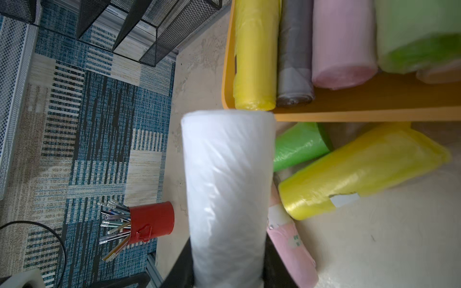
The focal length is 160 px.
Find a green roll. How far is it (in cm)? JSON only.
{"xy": [303, 143], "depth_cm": 19.5}
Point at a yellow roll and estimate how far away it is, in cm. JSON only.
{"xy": [257, 13], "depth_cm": 16.5}
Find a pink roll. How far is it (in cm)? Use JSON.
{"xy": [344, 66], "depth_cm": 13.3}
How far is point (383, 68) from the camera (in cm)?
12.7
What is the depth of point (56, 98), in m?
0.444
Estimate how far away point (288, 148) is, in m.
0.210
